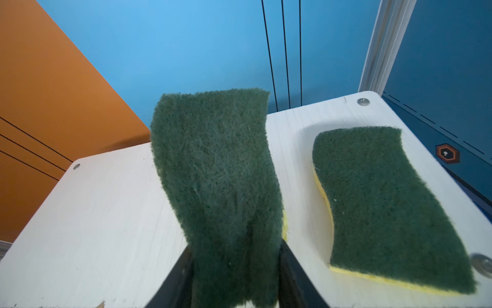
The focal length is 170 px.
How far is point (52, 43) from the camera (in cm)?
27.4
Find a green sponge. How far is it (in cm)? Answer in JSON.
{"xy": [397, 242], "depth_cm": 10.5}
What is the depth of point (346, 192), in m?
0.13
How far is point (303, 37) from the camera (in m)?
0.37
